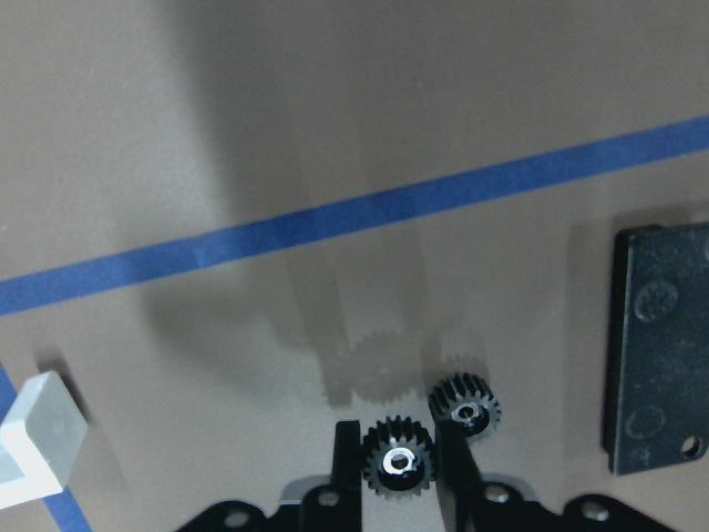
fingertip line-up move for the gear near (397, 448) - 1 mm left and 6 mm up
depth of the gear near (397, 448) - 150 mm
